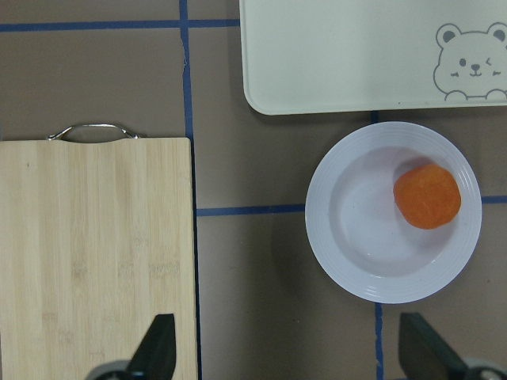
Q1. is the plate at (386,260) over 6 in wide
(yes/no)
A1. Yes.

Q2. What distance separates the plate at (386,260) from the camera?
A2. Approx. 19 in.

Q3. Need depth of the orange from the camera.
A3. Approx. 16 in.

